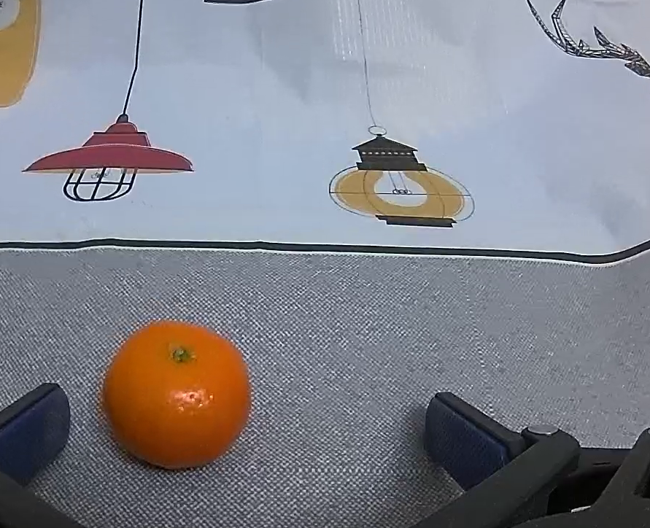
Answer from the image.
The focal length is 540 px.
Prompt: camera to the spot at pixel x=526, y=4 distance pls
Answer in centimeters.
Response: 33.5 cm.

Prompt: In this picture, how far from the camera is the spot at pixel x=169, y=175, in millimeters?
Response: 237 mm.

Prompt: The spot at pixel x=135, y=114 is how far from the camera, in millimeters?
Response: 274 mm.

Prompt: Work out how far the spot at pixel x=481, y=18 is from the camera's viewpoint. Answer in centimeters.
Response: 32.4 cm.

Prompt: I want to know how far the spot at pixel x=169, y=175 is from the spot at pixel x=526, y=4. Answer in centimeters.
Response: 27.5 cm.

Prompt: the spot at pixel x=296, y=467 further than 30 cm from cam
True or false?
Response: False.

